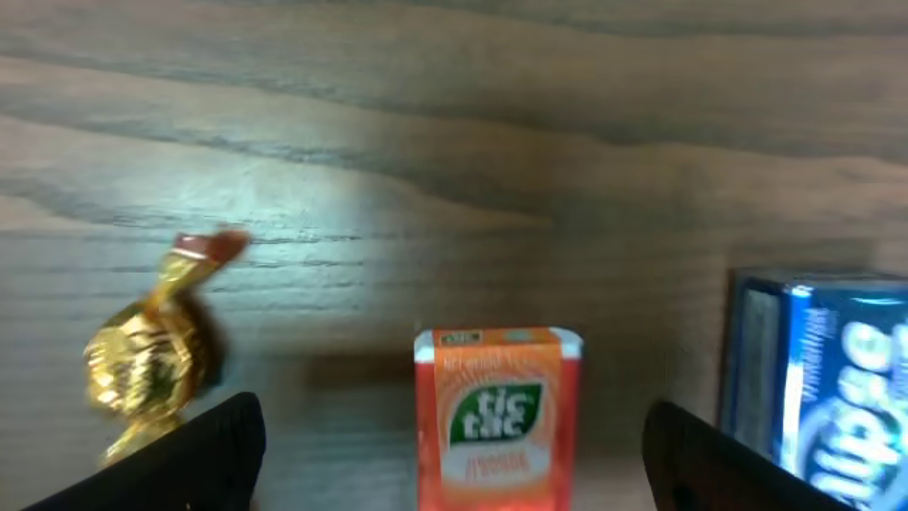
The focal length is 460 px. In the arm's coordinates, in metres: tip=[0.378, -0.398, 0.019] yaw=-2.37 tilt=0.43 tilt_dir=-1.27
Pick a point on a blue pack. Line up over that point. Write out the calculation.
Blue pack: pixel (815, 375)
Spot straight below the gripper: (441, 415)
Gap right in the image ≈ 0.085 m
Gap up in the image ≈ 0.010 m
Image right, in the arm's axes = (cos(yaw), sin(yaw)) = (cos(-2.37), sin(-2.37)) = (-0.717, -0.697)
Image up, in the arm's axes = (-sin(yaw), cos(yaw)) = (0.697, -0.717)
Move = gap right · image right + gap up · image up = 0.085 · (-0.717, -0.697) + 0.010 · (0.697, -0.717) = (-0.054, -0.066) m
New position = tip + move = (0.378, -0.398) + (-0.054, -0.066) = (0.324, -0.464) m
Distance to move = √((-0.054)² + (-0.066)²) = 0.085 m
Already lined up (within 0.02 m)? 0.085 ≥ 0.02, so no
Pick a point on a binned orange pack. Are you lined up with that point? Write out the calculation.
Binned orange pack: pixel (497, 375)
Spot straight below the gripper: (441, 415)
Gap right in the image ≈ 0.013 m
Gap up in the image ≈ 0.009 m
Image right, in the arm's axes = (cos(yaw), sin(yaw)) = (cos(-2.37), sin(-2.37)) = (-0.717, -0.697)
Image up, in the arm's axes = (-sin(yaw), cos(yaw)) = (0.697, -0.717)
Move = gap right · image right + gap up · image up = 0.013 · (-0.717, -0.697) + 0.009 · (0.697, -0.717) = (-0.003, -0.016) m
New position = tip + move = (0.378, -0.398) + (-0.003, -0.016) = (0.375, -0.414) m
Distance to move = √((-0.003)² + (-0.016)²) = 0.016 m
Lined up (within 0.02 m)? 0.016 < 0.02, so yes
